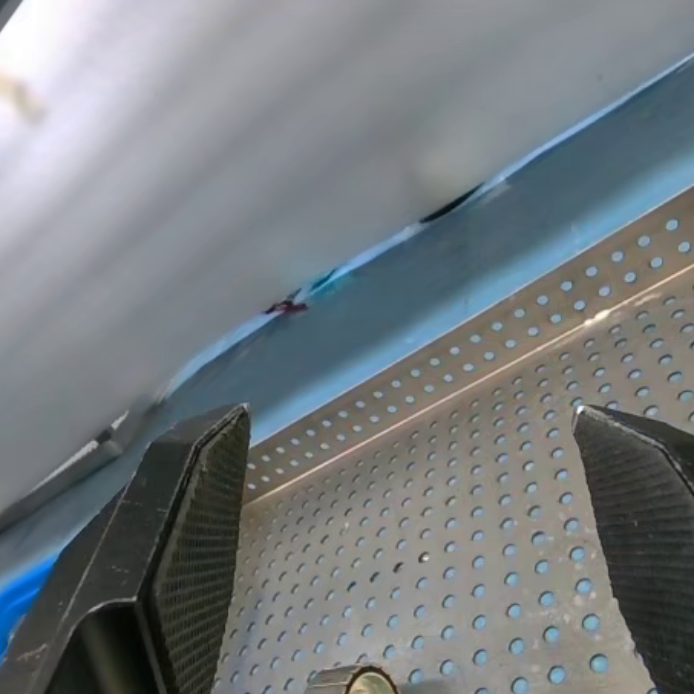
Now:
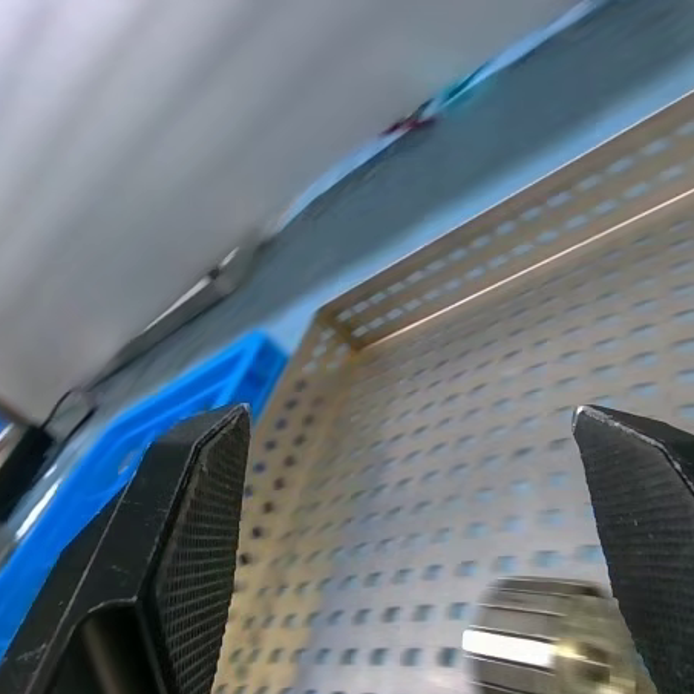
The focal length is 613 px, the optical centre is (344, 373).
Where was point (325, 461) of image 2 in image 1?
hidden
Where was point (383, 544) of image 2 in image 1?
[252, 669]
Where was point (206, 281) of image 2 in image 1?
[94, 444]
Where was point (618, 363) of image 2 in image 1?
[415, 513]
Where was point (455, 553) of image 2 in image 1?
[304, 667]
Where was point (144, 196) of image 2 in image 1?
[40, 364]
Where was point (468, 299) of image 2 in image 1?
[321, 464]
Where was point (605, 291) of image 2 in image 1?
[411, 459]
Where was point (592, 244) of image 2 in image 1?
[405, 422]
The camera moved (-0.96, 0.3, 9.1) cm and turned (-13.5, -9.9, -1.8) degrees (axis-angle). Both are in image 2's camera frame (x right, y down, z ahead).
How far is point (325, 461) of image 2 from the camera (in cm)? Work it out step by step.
In image 1: hidden, so can't triangulate
Estimated depth: about 32.4 cm
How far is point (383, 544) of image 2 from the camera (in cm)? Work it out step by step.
In image 1: (252, 669)
Lens distortion: small
Corrected for the turn = (252, 669) rotated by (13.5, 9.9, 1.8) degrees = (356, 503)
Disparity in y = 503 - 544 = -41 px
Pixels from centre = 503 - 373 = 130 px
Depth = (focal length * move down - pixels from centre * move ahead) / disparity = (613 * 0.3 - 130 * 9.1) / (-41) = (183.9 - 1183) / (-41) = -999.1 / (-41) = 24.4 cm
